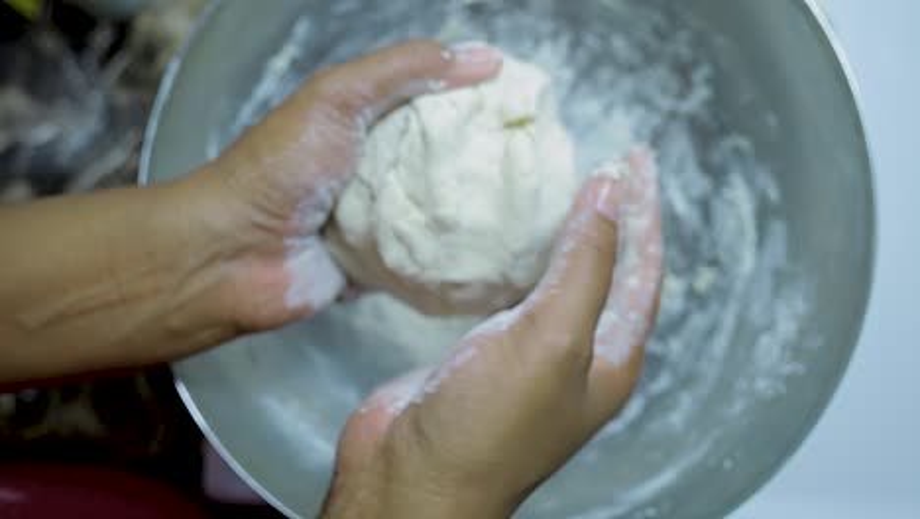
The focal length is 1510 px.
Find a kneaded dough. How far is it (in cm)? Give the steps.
Pixel: (459, 195)
Edge pixels: (370, 288), (553, 99)
Span in the image = sqrt((553 - 370)^2 + (288 - 99)^2) = 263 px
Real span: about 9.5 cm
Distance from the camera = focal length * real span / span in the image = 1510 * 9.5 / 263 = 54.5 cm
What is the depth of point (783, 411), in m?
0.541
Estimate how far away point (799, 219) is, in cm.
55.0
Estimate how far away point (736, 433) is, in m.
0.553
